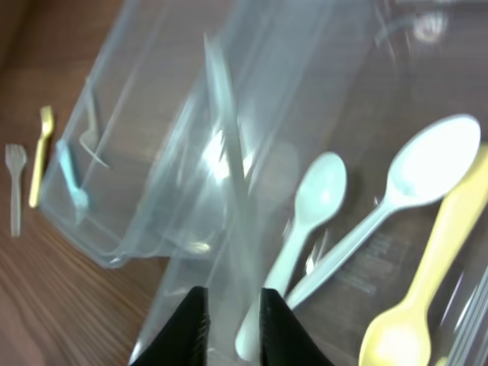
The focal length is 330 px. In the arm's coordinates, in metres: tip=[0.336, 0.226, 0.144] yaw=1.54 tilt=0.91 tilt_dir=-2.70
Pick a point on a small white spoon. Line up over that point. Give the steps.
Small white spoon: pixel (315, 198)
Where the gripper would land: (348, 303)
Offset right in the picture ≈ -0.014 m
Offset up in the picture ≈ 0.073 m
Picture right, in the arm's axes = (cos(yaw), sin(yaw)) = (cos(1.54), sin(1.54)) = (0.031, 1.000)
Picture up, in the arm's axes = (-sin(yaw), cos(yaw)) = (-1.000, 0.031)
Move = offset right × picture right + offset up × picture up = -0.014 × (0.031, 1.000) + 0.073 × (-1.000, 0.031) = (-0.073, -0.012) m
Target = tip + move = (0.336, 0.226) + (-0.073, -0.012) = (0.263, 0.214) m
Distance to move = √((-0.073)² + (-0.012)²) = 0.074 m
Lined up before the move (within 0.02 m)? 0.074 ≥ 0.02, so no
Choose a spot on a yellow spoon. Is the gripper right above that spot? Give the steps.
Yellow spoon: pixel (445, 249)
Where the gripper would land: (348, 303)
Offset right in the picture ≈ 0.060 m
Offset up in the picture ≈ 0.029 m
Picture right, in the arm's axes = (cos(yaw), sin(yaw)) = (cos(1.54), sin(1.54)) = (0.031, 1.000)
Picture up, in the arm's axes = (-sin(yaw), cos(yaw)) = (-1.000, 0.031)
Move = offset right × picture right + offset up × picture up = 0.060 × (0.031, 1.000) + 0.029 × (-1.000, 0.031) = (-0.027, 0.061) m
Target = tip + move = (0.336, 0.226) + (-0.027, 0.061) = (0.309, 0.287) m
Distance to move = √((-0.027)² + 0.061²) = 0.067 m
Lined up (within 0.02 m)? 0.067 ≥ 0.02, so no
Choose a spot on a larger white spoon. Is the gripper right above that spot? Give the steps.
Larger white spoon: pixel (430, 158)
Where the gripper would land: (348, 303)
Offset right in the picture ≈ 0.061 m
Offset up in the picture ≈ 0.083 m
Picture right, in the arm's axes = (cos(yaw), sin(yaw)) = (cos(1.54), sin(1.54)) = (0.031, 1.000)
Picture up, in the arm's axes = (-sin(yaw), cos(yaw)) = (-1.000, 0.031)
Move = offset right × picture right + offset up × picture up = 0.061 × (0.031, 1.000) + 0.083 × (-1.000, 0.031) = (-0.081, 0.064) m
Target = tip + move = (0.336, 0.226) + (-0.081, 0.064) = (0.255, 0.290) m
Distance to move = √((-0.081)² + 0.064²) = 0.103 m
Lined up (within 0.02 m)? 0.103 ≥ 0.02, so no
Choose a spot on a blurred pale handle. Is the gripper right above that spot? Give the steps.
Blurred pale handle: pixel (221, 121)
Where the gripper would land: (348, 303)
Offset right in the picture ≈ -0.101 m
Offset up in the picture ≈ 0.165 m
Picture right, in the arm's axes = (cos(yaw), sin(yaw)) = (cos(1.54), sin(1.54)) = (0.031, 1.000)
Picture up, in the arm's axes = (-sin(yaw), cos(yaw)) = (-1.000, 0.031)
Move = offset right × picture right + offset up × picture up = -0.101 × (0.031, 1.000) + 0.165 × (-1.000, 0.031) = (-0.168, -0.096) m
Target = tip + move = (0.336, 0.226) + (-0.168, -0.096) = (0.168, 0.130) m
Distance to move = √((-0.168)² + (-0.096)²) = 0.193 m
Lined up (within 0.02 m)? 0.193 ≥ 0.02, so no
